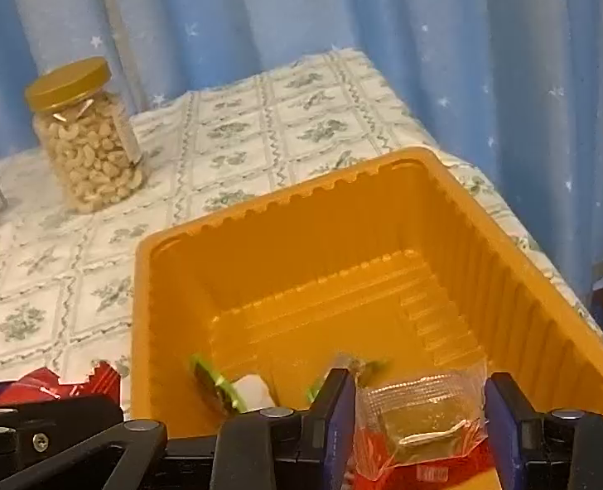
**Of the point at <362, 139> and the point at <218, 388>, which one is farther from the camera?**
The point at <362, 139>.

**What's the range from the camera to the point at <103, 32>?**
About 81 cm.

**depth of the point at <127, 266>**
About 52 cm.

